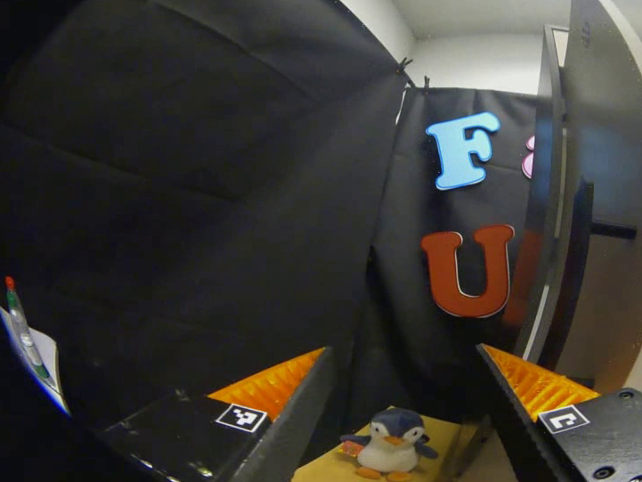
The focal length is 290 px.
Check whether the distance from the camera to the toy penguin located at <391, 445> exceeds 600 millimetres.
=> No
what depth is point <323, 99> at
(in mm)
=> About 758 millimetres from the camera.
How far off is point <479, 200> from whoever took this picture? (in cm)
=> It's roughly 86.0 centimetres from the lens.
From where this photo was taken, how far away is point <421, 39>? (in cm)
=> Estimated at 182.2 centimetres.
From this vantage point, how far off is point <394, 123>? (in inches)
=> Its depth is about 42.0 inches.
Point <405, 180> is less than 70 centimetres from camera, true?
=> No
